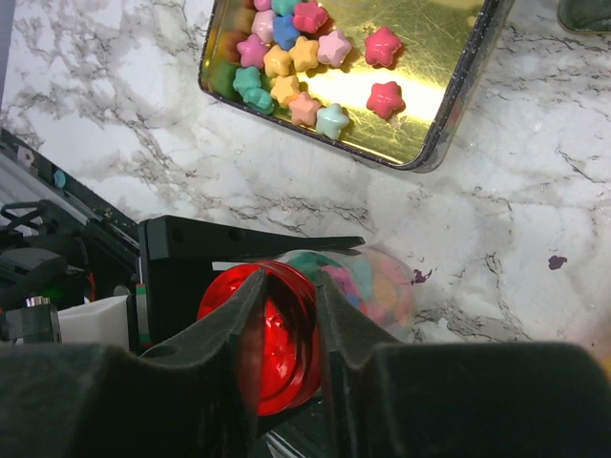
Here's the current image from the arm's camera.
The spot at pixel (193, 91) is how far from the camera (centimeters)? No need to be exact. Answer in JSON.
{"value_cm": 33}
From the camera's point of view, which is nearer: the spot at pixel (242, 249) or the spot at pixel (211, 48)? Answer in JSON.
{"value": "spot at pixel (242, 249)"}
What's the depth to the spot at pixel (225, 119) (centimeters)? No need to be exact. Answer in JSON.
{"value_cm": 32}
